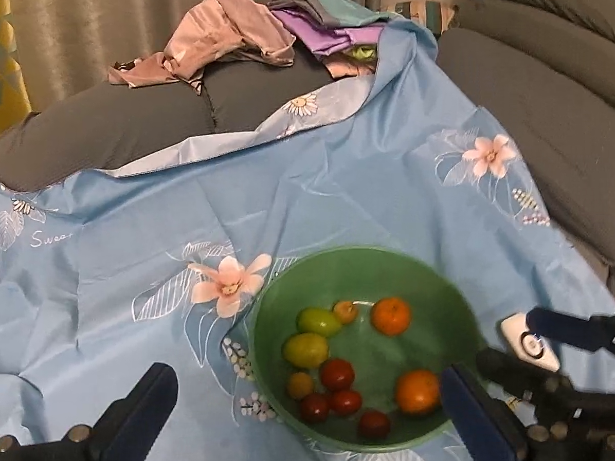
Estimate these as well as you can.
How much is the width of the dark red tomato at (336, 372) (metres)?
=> ~0.034 meters
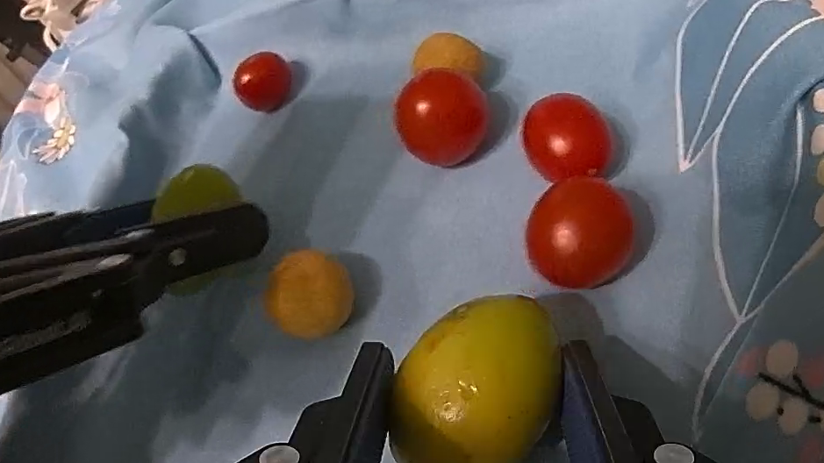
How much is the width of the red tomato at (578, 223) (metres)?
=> ~0.027 meters
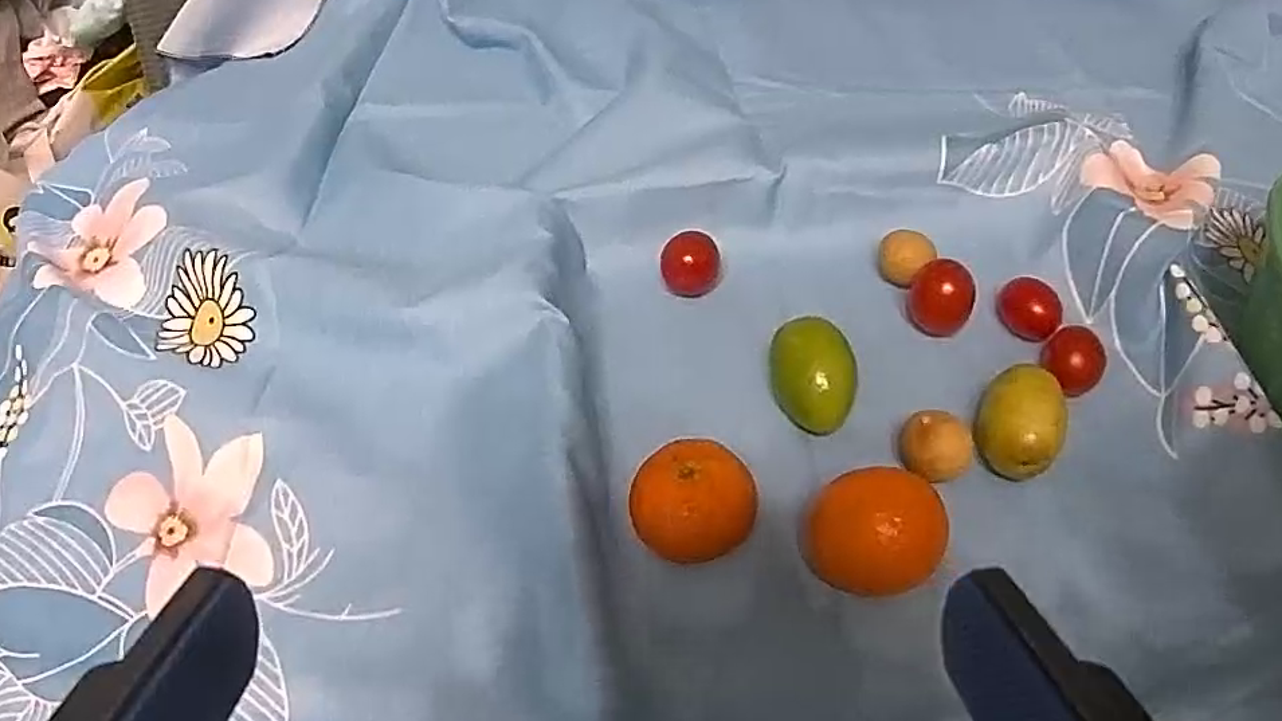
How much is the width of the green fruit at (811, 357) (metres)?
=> ~0.033 meters
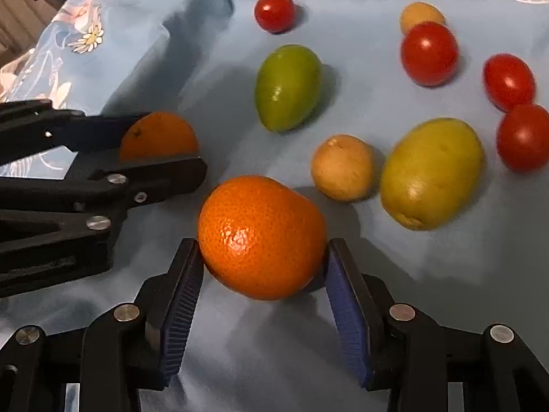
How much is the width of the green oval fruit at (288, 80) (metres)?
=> ~0.031 meters
